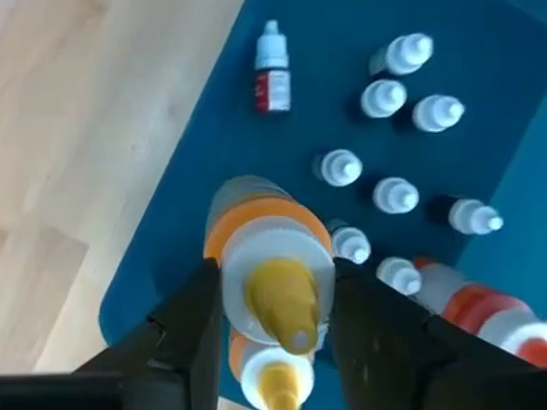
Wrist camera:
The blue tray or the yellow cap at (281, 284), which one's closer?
the yellow cap
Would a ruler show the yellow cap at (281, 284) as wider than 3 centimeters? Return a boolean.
false
